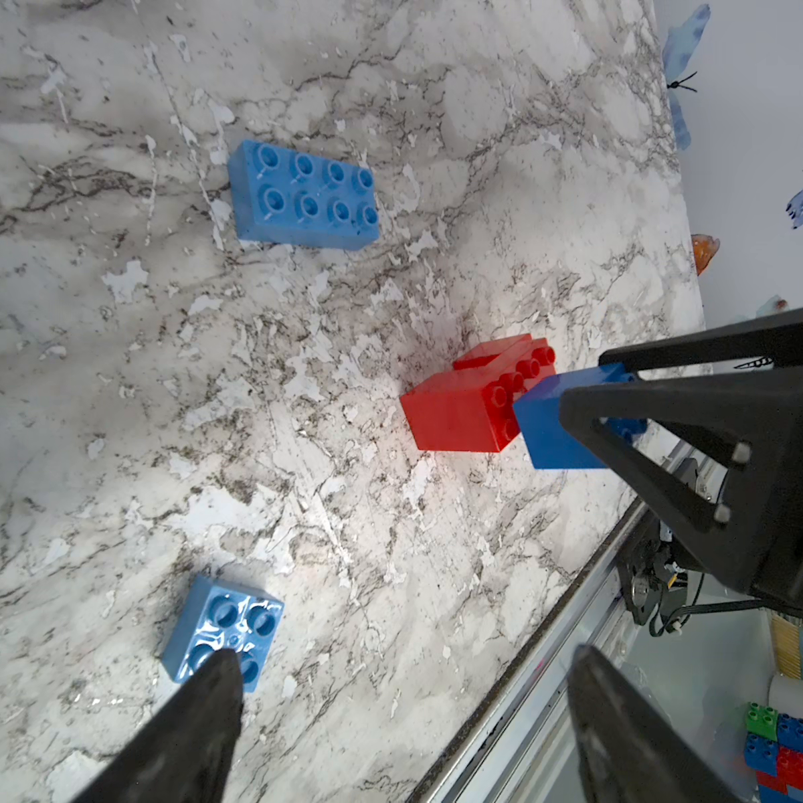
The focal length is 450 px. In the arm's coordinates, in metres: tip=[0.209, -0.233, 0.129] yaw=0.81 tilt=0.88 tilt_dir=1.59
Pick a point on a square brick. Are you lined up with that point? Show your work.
Square brick: at (223, 624)
Spot straight below the gripper: (209, 566)
Offset right in the image ≈ 0.000 m
Offset up in the image ≈ -0.016 m
Image right, in the arm's axes = (cos(yaw), sin(yaw)) = (cos(0.81), sin(0.81)) = (0.689, 0.724)
Image up, in the arm's axes = (-sin(yaw), cos(yaw)) = (-0.724, 0.689)
Move = offset right × image right + offset up × image up = 0.000 × (0.689, 0.724) + (-0.016) × (-0.724, 0.689) = (0.012, -0.011) m
Goal = tip + move = (0.209, -0.233) + (0.012, -0.011) = (0.221, -0.244) m
Length of the move = √(0.012² + (-0.011)²) = 0.016 m
Lined up (within 0.02 m)? 0.016 < 0.02, so yes
